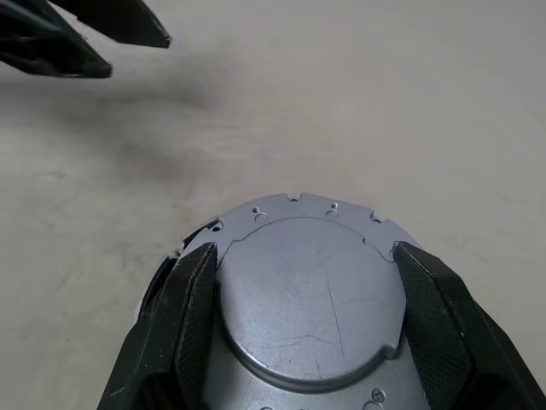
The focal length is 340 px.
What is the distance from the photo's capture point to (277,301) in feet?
0.30

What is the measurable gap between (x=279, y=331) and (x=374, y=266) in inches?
1.34

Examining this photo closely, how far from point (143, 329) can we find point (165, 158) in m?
0.12

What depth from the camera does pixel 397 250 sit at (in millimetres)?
102

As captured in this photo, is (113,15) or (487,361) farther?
(113,15)

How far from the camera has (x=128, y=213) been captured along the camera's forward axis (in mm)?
149

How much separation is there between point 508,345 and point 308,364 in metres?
0.04

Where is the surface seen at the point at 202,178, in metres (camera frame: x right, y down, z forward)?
(-0.032, -0.013, 0.166)

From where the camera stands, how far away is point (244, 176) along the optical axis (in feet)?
0.56

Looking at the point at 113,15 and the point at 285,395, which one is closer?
the point at 285,395

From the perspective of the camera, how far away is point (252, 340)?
0.281 feet

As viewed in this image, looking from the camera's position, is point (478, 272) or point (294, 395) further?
point (478, 272)

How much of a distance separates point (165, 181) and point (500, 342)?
14.1 cm

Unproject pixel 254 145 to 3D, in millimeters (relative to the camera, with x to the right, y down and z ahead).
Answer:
(-7, -32, 183)

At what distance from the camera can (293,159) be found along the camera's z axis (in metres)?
0.18

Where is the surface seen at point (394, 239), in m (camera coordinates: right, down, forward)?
(0.041, 0.012, 0.109)

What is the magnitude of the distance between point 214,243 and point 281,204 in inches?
1.08

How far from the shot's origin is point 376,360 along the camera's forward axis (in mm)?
83

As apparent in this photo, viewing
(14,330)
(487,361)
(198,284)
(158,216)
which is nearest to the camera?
(487,361)

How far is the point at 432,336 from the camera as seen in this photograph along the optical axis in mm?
76

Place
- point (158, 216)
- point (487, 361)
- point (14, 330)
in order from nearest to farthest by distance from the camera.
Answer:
point (487, 361) < point (14, 330) < point (158, 216)

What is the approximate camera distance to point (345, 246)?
10.4cm

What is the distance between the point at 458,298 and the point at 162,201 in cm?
12.4
